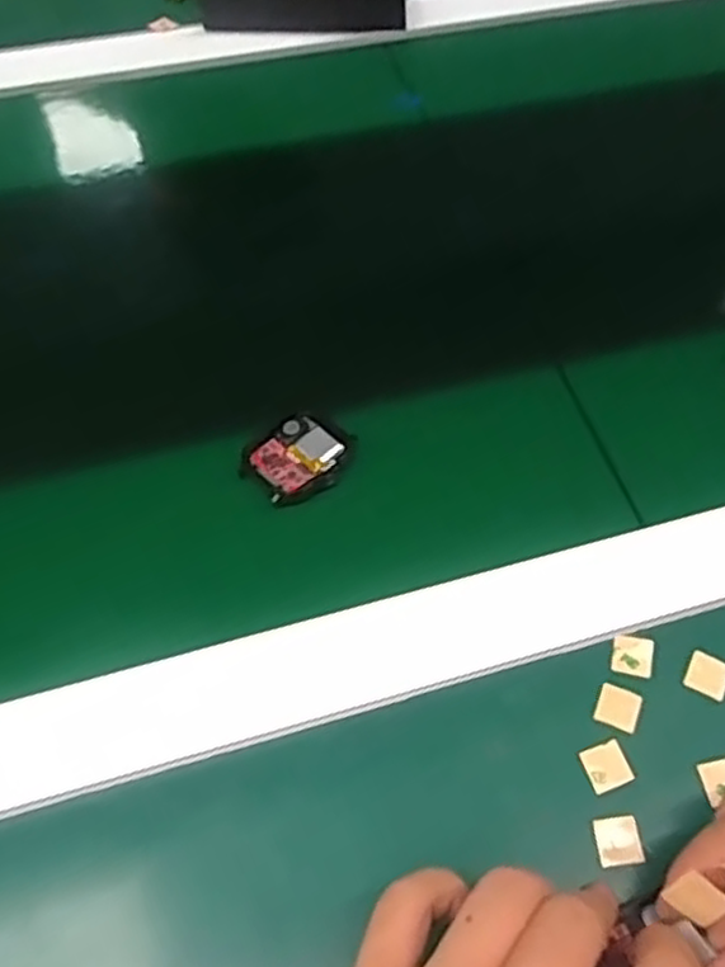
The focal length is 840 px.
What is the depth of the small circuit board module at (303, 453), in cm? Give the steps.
Edges: (269, 497), (347, 435)
True size ≈ 4.5 cm
Size in pixels = √((347 - 269)² + (497 - 435)²) = 100 px
Distance = focal length × true size / size in pixels = 840 × 4.5 / 100 = 37.8 cm
